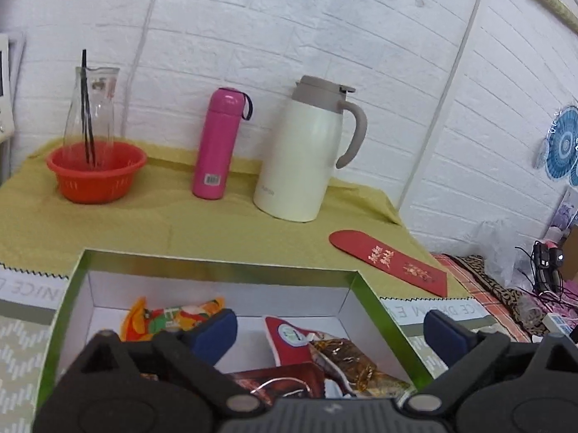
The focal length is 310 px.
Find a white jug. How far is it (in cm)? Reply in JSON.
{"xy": [296, 170], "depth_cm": 53.3}
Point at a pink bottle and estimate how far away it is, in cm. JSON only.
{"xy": [227, 102], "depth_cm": 46.9}
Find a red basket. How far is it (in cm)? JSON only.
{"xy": [81, 187], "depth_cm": 34.2}
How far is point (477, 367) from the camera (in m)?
0.072
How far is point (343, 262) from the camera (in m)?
0.496
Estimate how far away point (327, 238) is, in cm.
55.8
